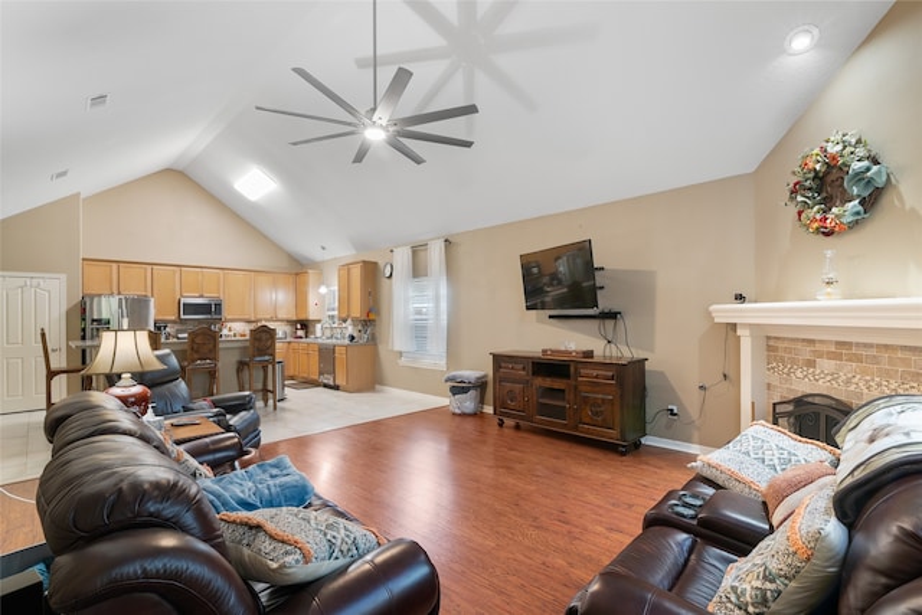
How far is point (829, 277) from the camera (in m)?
3.05
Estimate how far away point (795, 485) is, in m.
1.62
